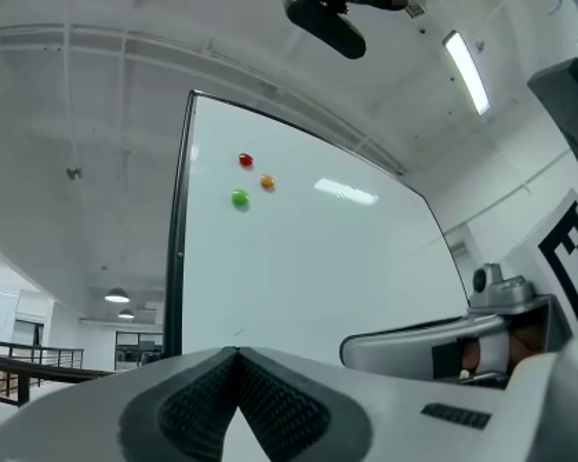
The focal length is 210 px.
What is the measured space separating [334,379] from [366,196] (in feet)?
1.992

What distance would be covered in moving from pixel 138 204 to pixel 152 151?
3.421 ft

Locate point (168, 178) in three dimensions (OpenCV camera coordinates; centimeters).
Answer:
(-165.8, -78.3, 258.6)

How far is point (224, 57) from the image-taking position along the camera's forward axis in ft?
4.911

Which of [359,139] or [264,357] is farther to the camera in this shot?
[359,139]

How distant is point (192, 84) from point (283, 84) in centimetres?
92.4

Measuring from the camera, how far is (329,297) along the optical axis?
0.330 metres

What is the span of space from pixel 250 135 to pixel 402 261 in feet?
1.639

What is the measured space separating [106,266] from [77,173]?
2867 millimetres

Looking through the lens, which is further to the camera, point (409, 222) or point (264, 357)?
point (409, 222)

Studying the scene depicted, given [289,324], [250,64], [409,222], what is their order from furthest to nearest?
[250,64] → [409,222] → [289,324]

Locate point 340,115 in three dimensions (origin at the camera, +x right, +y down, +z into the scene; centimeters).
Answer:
(65.0, -137.3, 240.1)

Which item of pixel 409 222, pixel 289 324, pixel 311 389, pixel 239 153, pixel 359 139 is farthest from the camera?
pixel 359 139

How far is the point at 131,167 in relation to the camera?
2.229 m

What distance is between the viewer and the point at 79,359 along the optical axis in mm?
3000

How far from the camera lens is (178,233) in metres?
0.235

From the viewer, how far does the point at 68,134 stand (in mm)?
1458

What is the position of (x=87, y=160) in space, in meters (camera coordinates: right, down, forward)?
(-2.522, -1.004, 1.845)

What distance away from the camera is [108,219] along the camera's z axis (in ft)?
8.718

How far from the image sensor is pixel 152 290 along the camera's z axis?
14.561 feet

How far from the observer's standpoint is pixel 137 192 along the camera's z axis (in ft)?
8.345

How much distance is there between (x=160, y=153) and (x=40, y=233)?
2617 mm

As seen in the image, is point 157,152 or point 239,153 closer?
point 239,153
